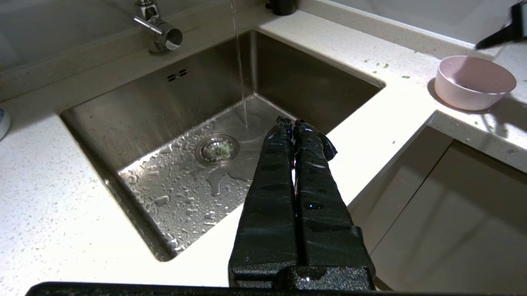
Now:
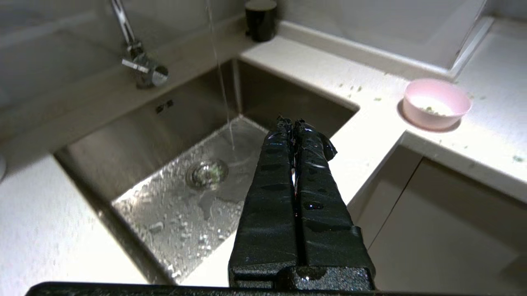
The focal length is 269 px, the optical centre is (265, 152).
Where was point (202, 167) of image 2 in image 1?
[213, 143]
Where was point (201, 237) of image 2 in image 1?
[208, 213]
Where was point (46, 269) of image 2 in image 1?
[42, 225]
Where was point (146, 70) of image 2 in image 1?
[160, 31]
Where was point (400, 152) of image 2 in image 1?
[428, 133]
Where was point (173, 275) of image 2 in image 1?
[177, 249]
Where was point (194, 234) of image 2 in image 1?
[200, 209]
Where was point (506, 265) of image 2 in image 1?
out of view
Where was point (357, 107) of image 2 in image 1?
[383, 84]
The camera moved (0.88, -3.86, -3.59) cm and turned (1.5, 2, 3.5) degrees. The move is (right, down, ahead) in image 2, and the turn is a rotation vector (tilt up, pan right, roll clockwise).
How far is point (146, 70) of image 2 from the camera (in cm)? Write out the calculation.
Same point in image 1: (160, 31)
Lens distortion: small
With the camera's turn undone = (160, 31) rotated by (-1.5, -2, -3.5) degrees = (143, 45)
Shift in y = 45 - 70 = -25 px
Pixels from centre = 45 - 152 = -107 px
Depth = (focal length * move down - pixels from centre * move ahead) / shift = (269 * (-3.86) - (-107) * (-3.59)) / (-25) = (-1038.34 - 384.13) / (-25) = -1422.47 / (-25) = 56.9 cm
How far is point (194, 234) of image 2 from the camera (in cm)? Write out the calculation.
Same point in image 1: (200, 209)
Lens distortion: small
With the camera's turn undone = (200, 209) rotated by (-1.5, -2, -3.5) degrees = (193, 221)
Shift in y = 221 - 234 = -13 px
Pixels from centre = 221 - 152 = 69 px
Depth = (focal length * move down - pixels from centre * move ahead) / shift = (269 * (-3.86) - 69 * (-3.59)) / (-13) = (-1038.34 - (-247.71)) / (-13) = -790.63 / (-13) = 60.8 cm
